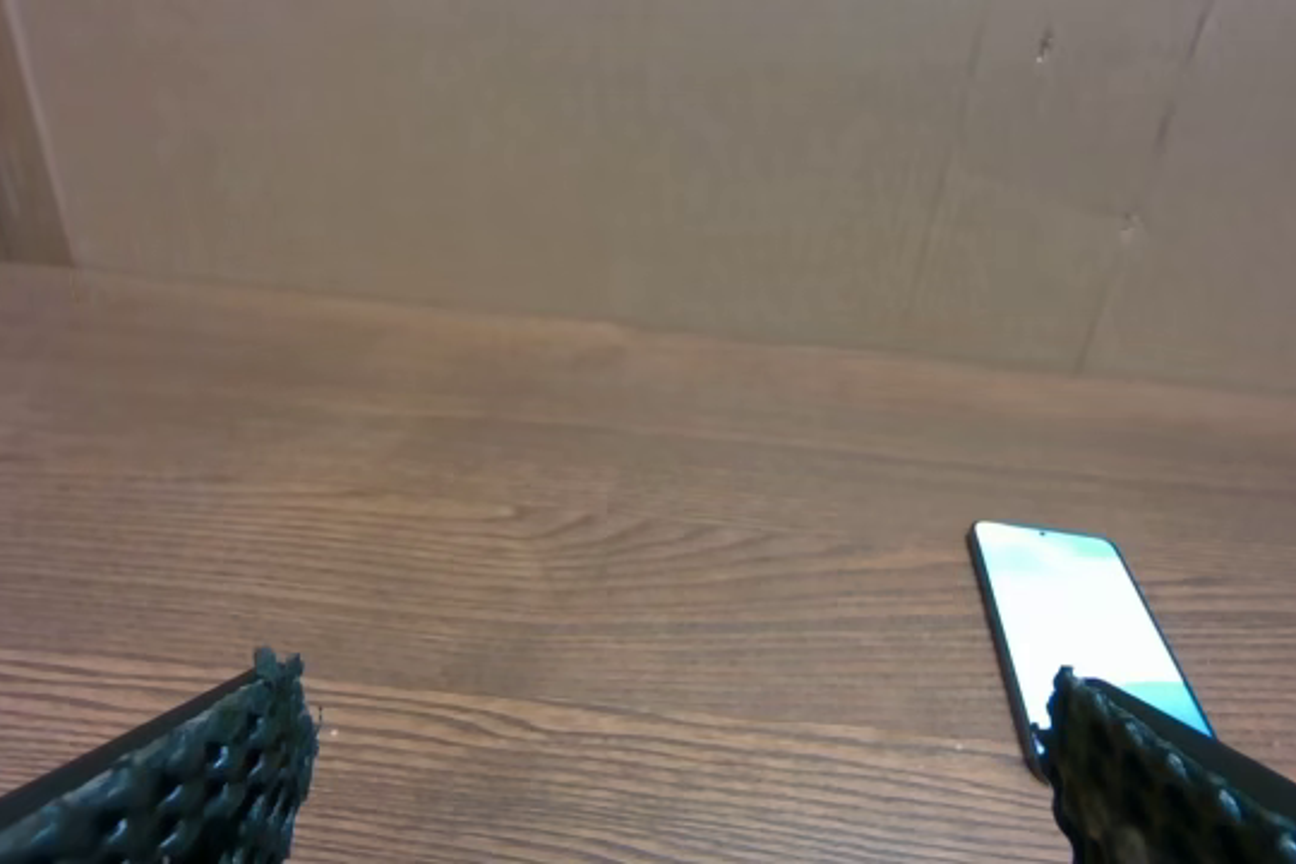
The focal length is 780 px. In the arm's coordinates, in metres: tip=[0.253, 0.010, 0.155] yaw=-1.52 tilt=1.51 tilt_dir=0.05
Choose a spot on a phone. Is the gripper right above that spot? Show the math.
Phone: pixel (1071, 620)
Spot straight below the gripper: below the image
Offset right in the image ≈ 0.194 m
Offset up in the image ≈ 0.200 m
Image right, in the arm's axes = (cos(yaw), sin(yaw)) = (cos(-1.52), sin(-1.52)) = (0.051, -0.999)
Image up, in the arm's axes = (-sin(yaw), cos(yaw)) = (0.999, 0.051)
Move = offset right · image right + offset up · image up = 0.194 · (0.051, -0.999) + 0.200 · (0.999, 0.051) = (0.210, -0.184) m
Target = tip + move = (0.253, 0.010) + (0.210, -0.184) = (0.463, -0.174) m
Length of the move = √(0.210² + (-0.184)²) = 0.279 m
Lined up (within 0.02 m)? 0.279 ≥ 0.02, so no
